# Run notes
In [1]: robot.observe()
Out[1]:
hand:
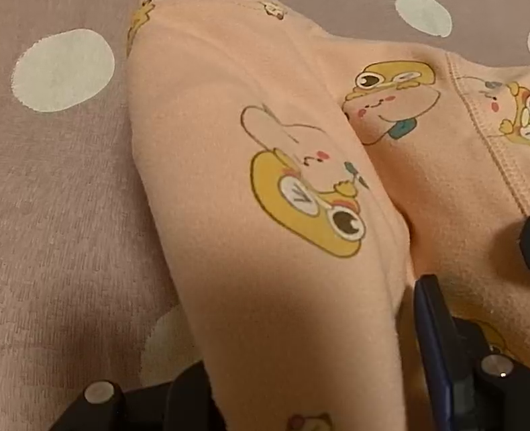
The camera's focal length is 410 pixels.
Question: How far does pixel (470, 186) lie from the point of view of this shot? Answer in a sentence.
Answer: The camera is separated from pixel (470, 186) by 11.1cm.

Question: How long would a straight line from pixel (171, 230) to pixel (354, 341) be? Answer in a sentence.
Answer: The direct distance between pixel (171, 230) and pixel (354, 341) works out to 4.0cm.

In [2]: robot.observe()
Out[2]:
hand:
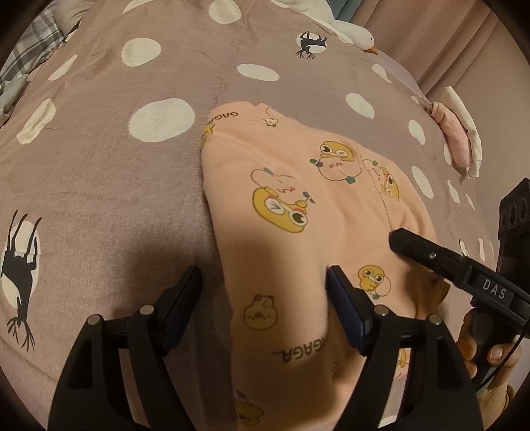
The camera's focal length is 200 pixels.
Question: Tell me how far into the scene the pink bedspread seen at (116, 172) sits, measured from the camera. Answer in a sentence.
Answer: Along the camera's viewing axis, the pink bedspread seen at (116, 172) is 11.9cm out.

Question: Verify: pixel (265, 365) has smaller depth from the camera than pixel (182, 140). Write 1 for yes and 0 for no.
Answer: 1

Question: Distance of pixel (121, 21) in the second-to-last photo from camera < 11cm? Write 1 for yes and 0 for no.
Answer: 0

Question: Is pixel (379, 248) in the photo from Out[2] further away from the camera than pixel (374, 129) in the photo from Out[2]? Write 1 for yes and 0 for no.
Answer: 0

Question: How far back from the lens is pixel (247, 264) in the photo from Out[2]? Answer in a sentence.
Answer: The range from the camera to pixel (247, 264) in the photo from Out[2] is 9.1cm.

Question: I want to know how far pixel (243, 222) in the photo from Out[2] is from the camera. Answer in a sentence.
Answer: Looking through the camera, pixel (243, 222) in the photo from Out[2] is about 10.1cm away.

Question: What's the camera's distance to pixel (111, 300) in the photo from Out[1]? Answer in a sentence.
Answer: Along the camera's viewing axis, pixel (111, 300) in the photo from Out[1] is 15.8cm out.

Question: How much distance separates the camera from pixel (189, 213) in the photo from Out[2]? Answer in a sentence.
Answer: The estimated depth of pixel (189, 213) in the photo from Out[2] from the camera is 12.5cm.

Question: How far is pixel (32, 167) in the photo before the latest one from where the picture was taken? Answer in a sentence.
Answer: The estimated depth of pixel (32, 167) in the photo before the latest one from the camera is 17.5cm.

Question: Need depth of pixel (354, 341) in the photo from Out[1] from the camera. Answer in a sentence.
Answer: The depth of pixel (354, 341) in the photo from Out[1] is 7.2cm.

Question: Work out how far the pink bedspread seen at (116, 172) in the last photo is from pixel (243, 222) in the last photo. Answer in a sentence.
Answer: The distance of the pink bedspread seen at (116, 172) in the last photo from pixel (243, 222) in the last photo is about 10.7cm.

